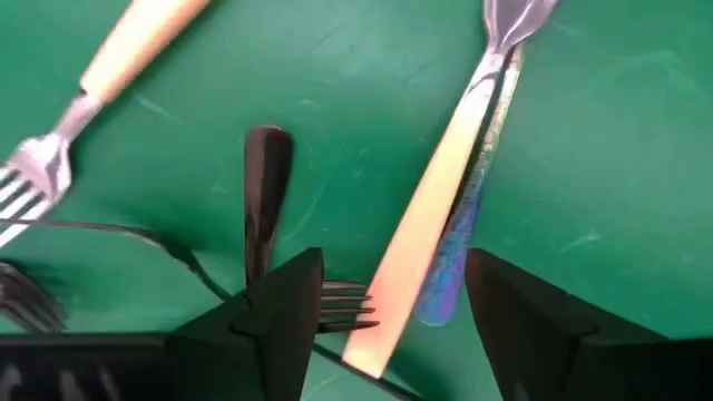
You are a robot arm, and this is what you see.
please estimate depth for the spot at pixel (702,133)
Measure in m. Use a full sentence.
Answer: The range from the camera to the spot at pixel (702,133) is 0.134 metres.
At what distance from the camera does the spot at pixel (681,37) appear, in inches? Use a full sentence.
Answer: The distance between the lens and the spot at pixel (681,37) is 5.1 inches.
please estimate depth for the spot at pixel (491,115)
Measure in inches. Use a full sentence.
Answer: In camera coordinates, the spot at pixel (491,115) has a depth of 5.3 inches.
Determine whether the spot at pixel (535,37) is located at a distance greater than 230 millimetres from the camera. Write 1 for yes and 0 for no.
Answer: 0
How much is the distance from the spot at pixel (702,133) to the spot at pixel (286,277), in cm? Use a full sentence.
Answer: Taking depth into account, the spot at pixel (702,133) and the spot at pixel (286,277) are 16.1 centimetres apart.
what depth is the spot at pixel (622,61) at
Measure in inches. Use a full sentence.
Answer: From where the picture was taken, the spot at pixel (622,61) is about 5.2 inches away.
